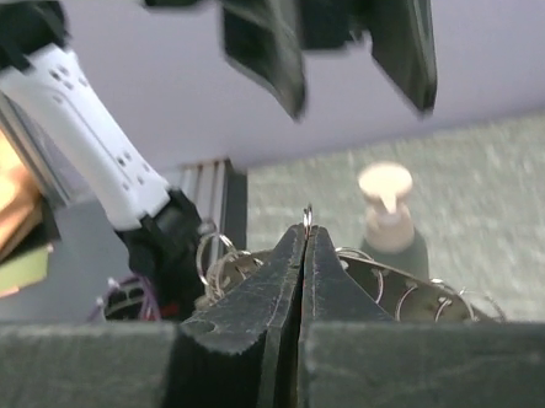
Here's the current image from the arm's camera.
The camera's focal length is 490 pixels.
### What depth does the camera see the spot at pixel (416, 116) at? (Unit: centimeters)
84 cm

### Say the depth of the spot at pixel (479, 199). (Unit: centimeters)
67 cm

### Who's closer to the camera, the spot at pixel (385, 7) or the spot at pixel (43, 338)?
the spot at pixel (43, 338)

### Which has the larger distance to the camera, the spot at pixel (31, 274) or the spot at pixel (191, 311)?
the spot at pixel (31, 274)

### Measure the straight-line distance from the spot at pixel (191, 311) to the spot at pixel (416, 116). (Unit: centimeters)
51 cm

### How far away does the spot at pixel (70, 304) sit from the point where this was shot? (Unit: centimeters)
69 cm

